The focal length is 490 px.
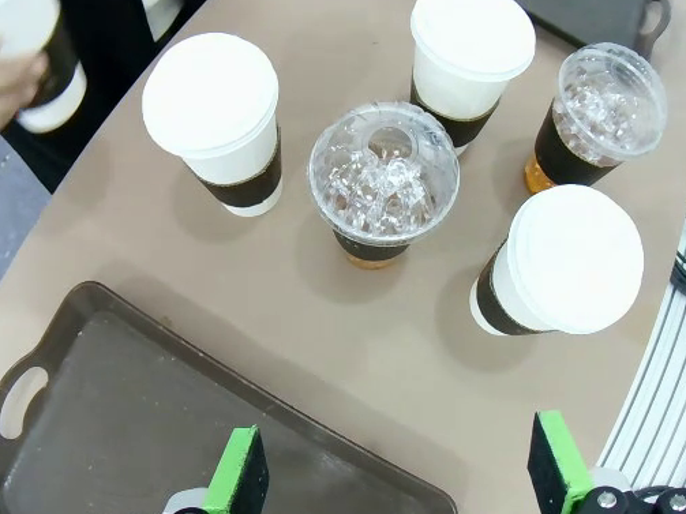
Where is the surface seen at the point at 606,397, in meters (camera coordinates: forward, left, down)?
(0.403, -0.247, 0.128)

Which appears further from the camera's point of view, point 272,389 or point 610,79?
point 272,389

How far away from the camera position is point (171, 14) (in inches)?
22.01

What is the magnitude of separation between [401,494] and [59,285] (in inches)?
14.72

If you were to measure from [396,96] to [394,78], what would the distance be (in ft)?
0.072

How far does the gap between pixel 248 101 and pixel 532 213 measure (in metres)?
0.183

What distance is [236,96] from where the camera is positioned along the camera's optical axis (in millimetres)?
290

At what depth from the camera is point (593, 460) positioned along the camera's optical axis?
388 millimetres

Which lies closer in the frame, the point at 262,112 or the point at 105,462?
the point at 262,112

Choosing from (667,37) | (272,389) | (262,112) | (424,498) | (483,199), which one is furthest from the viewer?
(667,37)

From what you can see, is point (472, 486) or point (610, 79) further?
point (472, 486)

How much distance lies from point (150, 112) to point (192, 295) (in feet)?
0.612

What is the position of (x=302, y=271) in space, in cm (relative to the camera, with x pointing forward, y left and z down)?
(43.3, 3.6, 1.3)

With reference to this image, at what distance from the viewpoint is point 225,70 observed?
0.292 metres

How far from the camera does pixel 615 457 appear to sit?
0.523 metres

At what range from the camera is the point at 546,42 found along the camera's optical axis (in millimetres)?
501

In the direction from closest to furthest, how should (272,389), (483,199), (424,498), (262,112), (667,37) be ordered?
(262,112)
(424,498)
(272,389)
(483,199)
(667,37)

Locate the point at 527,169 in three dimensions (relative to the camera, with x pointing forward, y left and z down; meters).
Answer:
(0.438, -0.173, -0.083)

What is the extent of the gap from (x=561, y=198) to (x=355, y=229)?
12.6 cm

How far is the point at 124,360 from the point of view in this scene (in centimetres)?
41.0

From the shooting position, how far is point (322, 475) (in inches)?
15.18

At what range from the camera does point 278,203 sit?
1.472 ft

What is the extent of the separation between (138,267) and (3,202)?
1.390 meters
